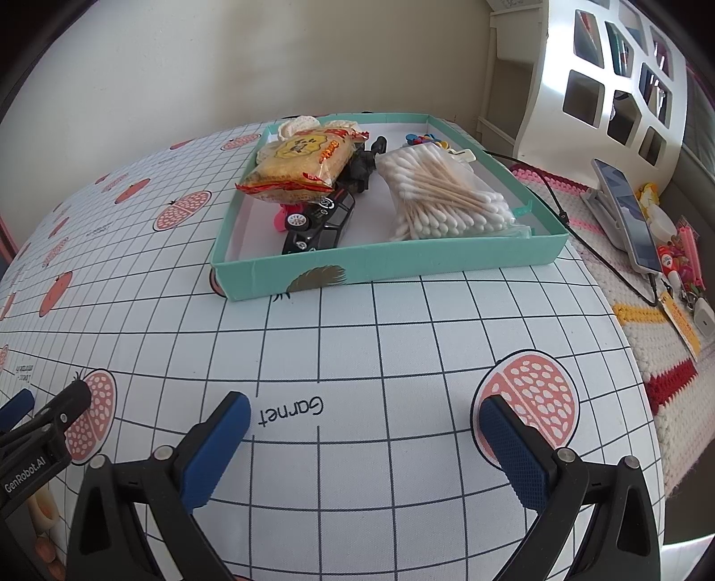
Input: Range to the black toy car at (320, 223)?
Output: ~5.6 in.
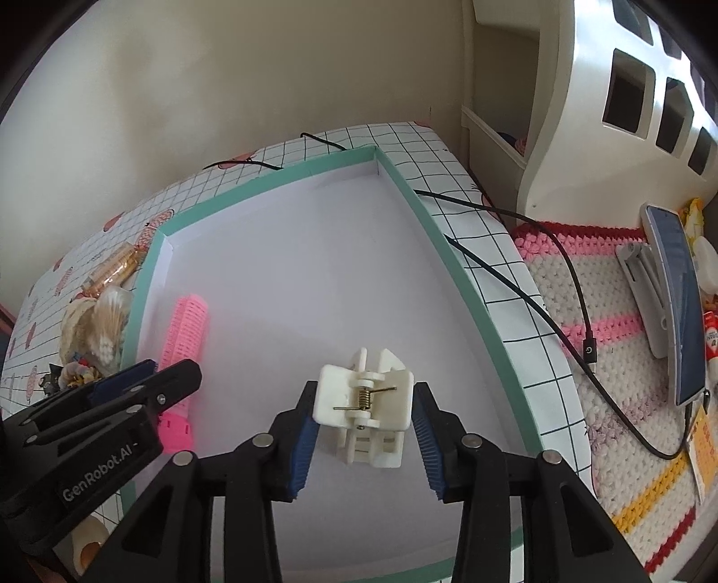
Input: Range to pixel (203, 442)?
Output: ~5.3 in.
